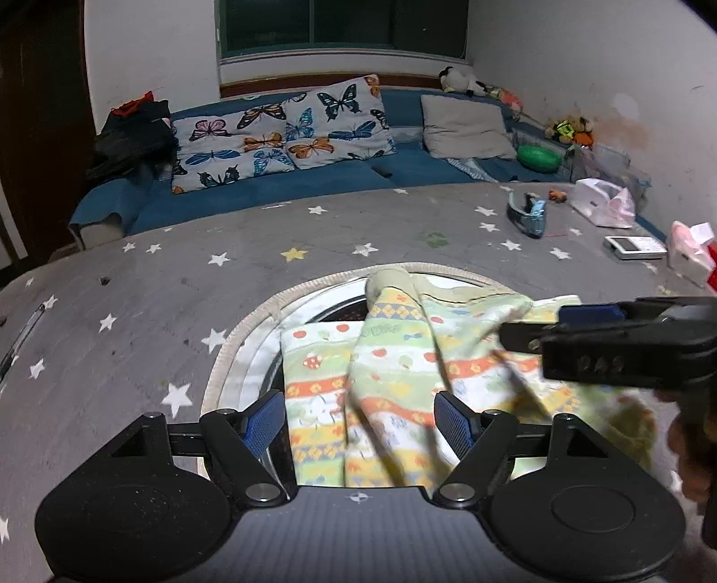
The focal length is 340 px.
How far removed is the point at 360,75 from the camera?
6.268 feet

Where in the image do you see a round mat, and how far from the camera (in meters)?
[244, 334], 0.260 meters

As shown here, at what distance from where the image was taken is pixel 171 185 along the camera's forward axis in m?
1.315

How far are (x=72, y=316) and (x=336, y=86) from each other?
1.726 meters

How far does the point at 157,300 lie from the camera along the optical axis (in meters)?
0.288

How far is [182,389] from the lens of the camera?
8.54 inches

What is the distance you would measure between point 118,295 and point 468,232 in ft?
1.361

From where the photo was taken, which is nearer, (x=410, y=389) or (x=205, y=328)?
(x=410, y=389)

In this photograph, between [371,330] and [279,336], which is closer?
[371,330]

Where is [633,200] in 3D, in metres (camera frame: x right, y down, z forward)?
(1.470, -0.626, 1.270)

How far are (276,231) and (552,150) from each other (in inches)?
78.34

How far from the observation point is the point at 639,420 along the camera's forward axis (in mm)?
182

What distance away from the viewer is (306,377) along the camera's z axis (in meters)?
0.230

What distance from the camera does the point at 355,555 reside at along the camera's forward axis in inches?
1.72

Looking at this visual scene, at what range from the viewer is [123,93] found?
1176mm

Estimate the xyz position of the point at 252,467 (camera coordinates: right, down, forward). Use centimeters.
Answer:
(-2.5, 3.5, 6.9)

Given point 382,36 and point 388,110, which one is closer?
point 388,110

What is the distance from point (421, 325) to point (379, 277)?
6.0 cm

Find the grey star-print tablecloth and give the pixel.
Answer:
(134, 292)
